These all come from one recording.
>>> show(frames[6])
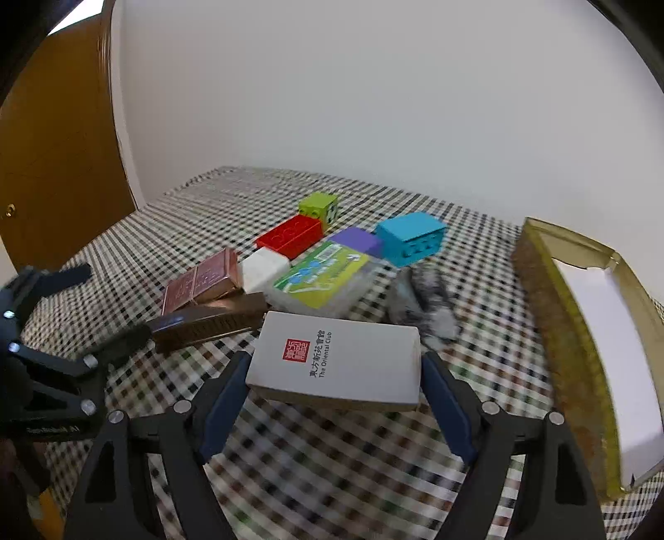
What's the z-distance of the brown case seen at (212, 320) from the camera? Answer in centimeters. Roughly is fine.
~18 cm.
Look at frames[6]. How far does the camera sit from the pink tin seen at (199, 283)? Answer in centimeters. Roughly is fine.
~21 cm.
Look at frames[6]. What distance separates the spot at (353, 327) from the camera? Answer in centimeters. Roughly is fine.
~11 cm.
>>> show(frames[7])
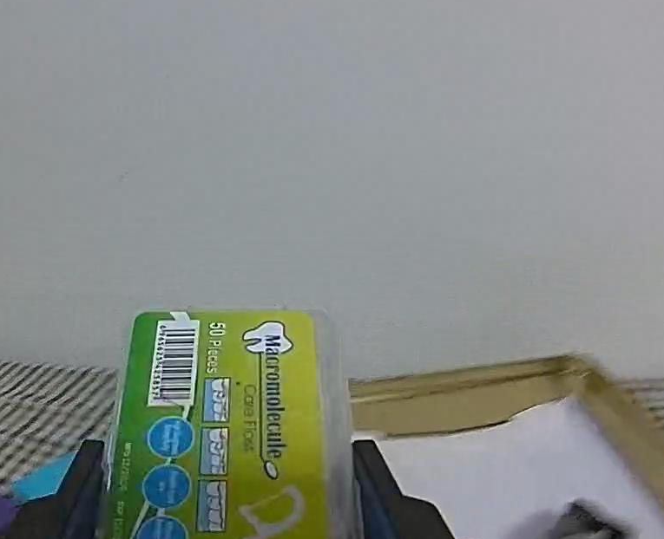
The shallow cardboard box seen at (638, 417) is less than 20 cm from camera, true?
No.
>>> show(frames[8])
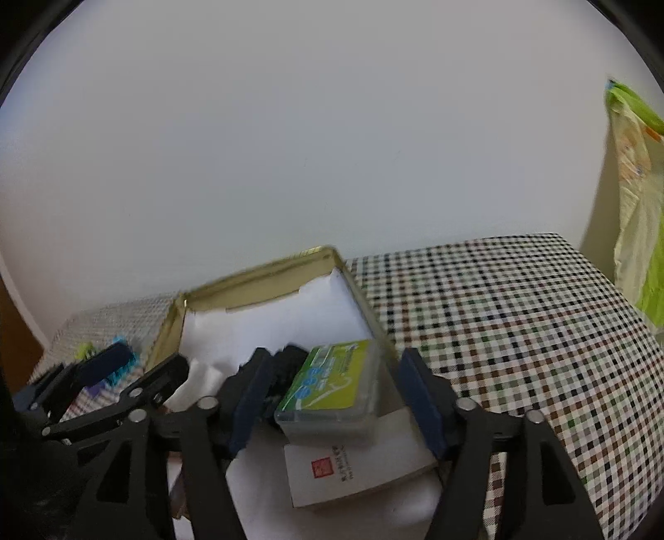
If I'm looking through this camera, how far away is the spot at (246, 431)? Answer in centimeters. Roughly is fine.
~8 cm.
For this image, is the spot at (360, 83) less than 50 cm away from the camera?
Yes.
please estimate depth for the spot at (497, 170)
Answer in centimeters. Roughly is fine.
~25 cm.
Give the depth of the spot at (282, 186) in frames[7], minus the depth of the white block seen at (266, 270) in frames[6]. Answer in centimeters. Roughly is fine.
14 cm.
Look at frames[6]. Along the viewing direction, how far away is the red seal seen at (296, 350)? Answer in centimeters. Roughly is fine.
~11 cm.
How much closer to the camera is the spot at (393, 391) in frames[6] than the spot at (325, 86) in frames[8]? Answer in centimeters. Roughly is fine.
11 cm.
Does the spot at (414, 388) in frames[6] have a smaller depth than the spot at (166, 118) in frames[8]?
Yes.
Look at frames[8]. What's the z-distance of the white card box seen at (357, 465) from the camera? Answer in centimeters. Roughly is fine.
~10 cm.
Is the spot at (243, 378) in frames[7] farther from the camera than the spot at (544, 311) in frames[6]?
No.
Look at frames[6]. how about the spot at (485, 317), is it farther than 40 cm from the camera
No.
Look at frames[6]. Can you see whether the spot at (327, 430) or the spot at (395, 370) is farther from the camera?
The spot at (327, 430).
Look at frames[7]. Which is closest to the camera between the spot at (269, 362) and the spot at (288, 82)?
The spot at (269, 362).
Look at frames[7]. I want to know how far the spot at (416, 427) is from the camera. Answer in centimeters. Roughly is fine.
~31 cm.
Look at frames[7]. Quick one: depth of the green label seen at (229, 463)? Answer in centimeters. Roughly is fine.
~10 cm.
